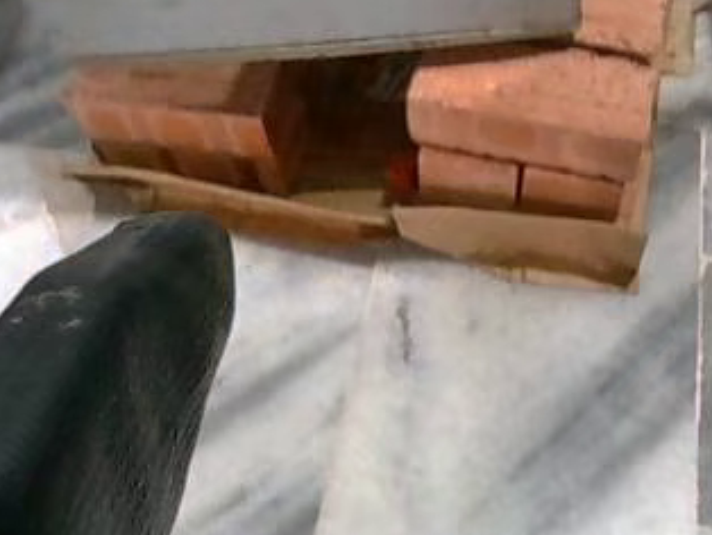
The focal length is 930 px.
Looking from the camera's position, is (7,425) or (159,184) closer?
(7,425)

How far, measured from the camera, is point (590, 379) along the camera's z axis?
808mm

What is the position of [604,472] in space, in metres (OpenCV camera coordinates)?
(0.209, 0.173, 0.770)

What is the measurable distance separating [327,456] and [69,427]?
0.768m

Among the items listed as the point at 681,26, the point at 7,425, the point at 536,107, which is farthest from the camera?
the point at 681,26

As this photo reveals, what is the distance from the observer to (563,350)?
0.825 metres

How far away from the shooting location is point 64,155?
0.994 m

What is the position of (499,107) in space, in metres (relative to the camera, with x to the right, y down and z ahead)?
(0.119, -0.132, 0.746)

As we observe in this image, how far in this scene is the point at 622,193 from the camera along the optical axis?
0.799 meters

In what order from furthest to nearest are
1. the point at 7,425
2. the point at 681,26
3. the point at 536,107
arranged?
the point at 681,26, the point at 536,107, the point at 7,425

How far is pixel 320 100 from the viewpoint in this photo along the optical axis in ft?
3.190

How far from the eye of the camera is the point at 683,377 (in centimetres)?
79.5

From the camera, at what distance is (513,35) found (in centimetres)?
75.4

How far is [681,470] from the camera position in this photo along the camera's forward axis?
760mm

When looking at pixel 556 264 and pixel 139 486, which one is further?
pixel 556 264

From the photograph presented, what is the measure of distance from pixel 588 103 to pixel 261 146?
308 millimetres

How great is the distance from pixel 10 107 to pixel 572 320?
0.638 m

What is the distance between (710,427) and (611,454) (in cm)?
9.0

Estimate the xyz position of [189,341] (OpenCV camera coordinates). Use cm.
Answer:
(-1.5, 0.7, 9.0)

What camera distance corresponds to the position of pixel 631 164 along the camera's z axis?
740 millimetres

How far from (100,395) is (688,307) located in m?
0.821

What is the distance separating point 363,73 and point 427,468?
1.419 feet

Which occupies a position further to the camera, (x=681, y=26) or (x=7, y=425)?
(x=681, y=26)
